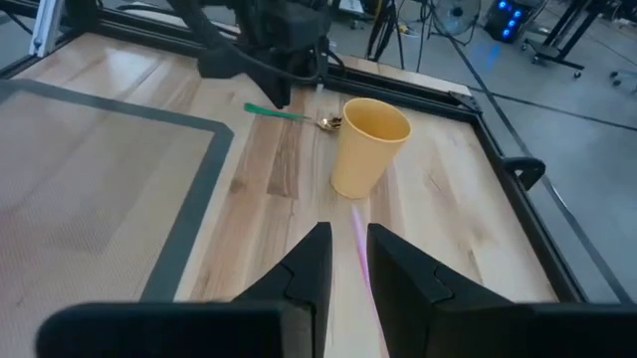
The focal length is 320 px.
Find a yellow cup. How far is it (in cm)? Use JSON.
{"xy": [363, 148], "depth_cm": 34.9}
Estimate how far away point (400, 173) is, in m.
0.47
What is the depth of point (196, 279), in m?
0.29
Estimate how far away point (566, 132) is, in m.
2.79
